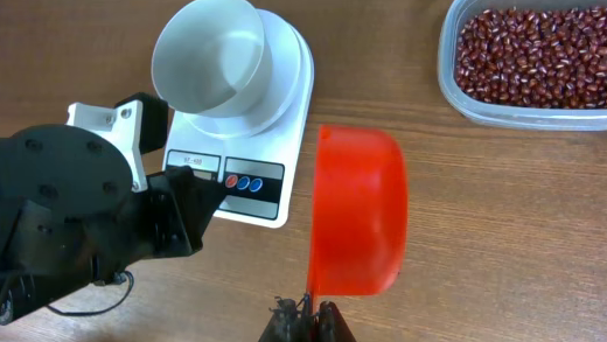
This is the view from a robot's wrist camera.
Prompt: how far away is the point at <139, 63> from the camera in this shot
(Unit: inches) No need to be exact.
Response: Close to 20in.

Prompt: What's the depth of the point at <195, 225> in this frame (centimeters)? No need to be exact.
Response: It's roughly 29cm from the lens.

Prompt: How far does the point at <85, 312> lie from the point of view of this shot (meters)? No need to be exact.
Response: It's roughly 0.44m from the lens.

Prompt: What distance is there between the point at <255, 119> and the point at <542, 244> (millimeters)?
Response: Around 277mm, point to point.

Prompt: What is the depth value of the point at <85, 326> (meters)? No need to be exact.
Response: Estimated at 0.43m.

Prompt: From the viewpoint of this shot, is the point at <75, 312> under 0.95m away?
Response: Yep

